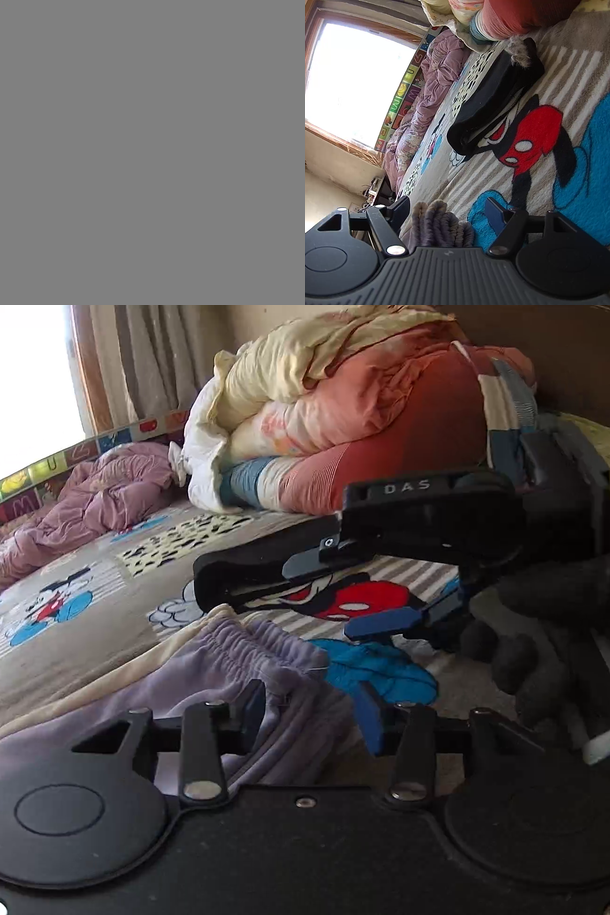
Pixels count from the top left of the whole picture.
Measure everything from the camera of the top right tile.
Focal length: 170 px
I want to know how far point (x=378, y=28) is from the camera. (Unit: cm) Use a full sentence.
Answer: From where the picture was taken, point (x=378, y=28) is about 123cm away.
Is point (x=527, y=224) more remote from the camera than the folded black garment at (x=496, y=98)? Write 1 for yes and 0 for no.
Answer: 0
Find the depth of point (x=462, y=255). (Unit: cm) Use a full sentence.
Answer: Measured from the camera, point (x=462, y=255) is 5cm away.
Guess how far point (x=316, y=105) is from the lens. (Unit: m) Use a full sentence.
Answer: The z-distance from the camera to point (x=316, y=105) is 1.61m.
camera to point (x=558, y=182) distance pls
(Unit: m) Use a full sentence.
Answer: The distance between the lens and point (x=558, y=182) is 0.11m.
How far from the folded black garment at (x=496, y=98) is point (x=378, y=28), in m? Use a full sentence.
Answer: The estimated distance from the folded black garment at (x=496, y=98) to point (x=378, y=28) is 1.69m.
